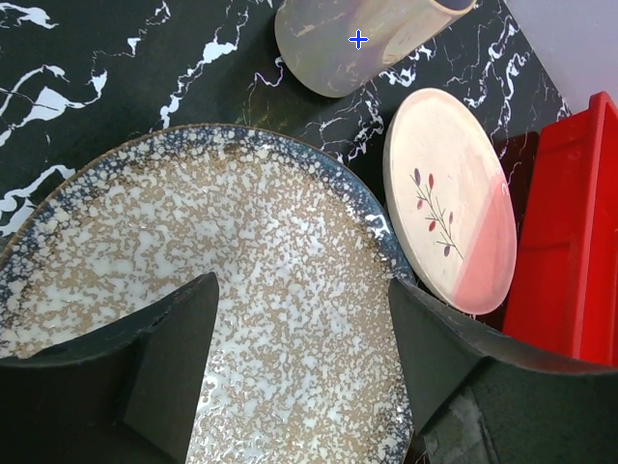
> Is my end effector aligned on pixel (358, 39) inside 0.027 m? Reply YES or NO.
NO
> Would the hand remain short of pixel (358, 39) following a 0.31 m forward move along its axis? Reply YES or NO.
NO
